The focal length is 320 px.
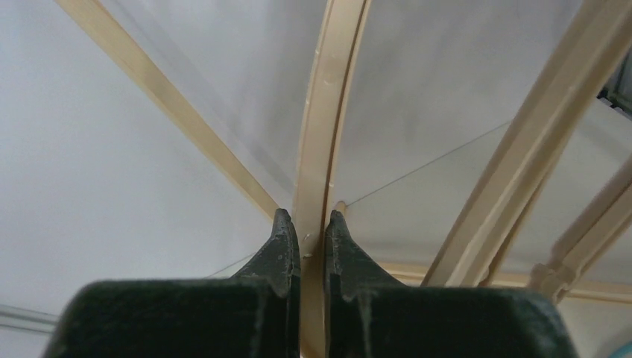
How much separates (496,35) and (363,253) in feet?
1.620

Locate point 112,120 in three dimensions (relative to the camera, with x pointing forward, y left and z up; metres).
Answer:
(0.408, 0.263, 0.075)

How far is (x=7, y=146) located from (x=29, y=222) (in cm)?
15.9

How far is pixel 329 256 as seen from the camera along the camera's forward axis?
0.095 meters

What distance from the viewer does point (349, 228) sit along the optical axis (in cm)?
63.2

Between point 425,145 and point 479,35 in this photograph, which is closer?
point 479,35

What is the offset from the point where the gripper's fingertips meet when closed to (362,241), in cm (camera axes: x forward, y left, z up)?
(45.4, -8.4, -9.9)

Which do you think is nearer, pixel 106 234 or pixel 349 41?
pixel 349 41

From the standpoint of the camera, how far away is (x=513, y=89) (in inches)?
21.40

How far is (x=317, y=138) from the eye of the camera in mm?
108

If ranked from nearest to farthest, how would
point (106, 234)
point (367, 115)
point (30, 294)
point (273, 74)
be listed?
point (273, 74)
point (367, 115)
point (106, 234)
point (30, 294)

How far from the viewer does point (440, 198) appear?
58.0cm

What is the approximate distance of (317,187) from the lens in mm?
112

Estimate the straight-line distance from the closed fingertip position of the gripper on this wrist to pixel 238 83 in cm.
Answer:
31.9

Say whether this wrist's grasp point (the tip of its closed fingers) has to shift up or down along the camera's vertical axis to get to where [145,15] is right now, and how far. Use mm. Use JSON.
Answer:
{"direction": "up", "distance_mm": 188}

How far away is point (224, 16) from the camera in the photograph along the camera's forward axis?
1.161ft

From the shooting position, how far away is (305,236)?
0.109m

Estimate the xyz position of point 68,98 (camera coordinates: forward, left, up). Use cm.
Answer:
(37.3, 29.3, 9.4)

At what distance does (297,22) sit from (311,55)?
4.6 cm

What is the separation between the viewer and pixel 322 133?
0.354ft

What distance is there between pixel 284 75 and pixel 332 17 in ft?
1.113

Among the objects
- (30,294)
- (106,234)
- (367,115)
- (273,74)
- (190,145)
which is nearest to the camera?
(273,74)

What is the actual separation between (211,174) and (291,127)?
151 mm

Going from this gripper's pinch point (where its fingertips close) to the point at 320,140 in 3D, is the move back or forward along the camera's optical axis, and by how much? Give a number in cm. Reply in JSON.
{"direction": "back", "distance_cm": 4.1}

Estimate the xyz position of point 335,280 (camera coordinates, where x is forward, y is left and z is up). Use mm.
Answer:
(73, -4, -23)

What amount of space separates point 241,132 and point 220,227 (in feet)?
0.743

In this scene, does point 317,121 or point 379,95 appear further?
point 379,95
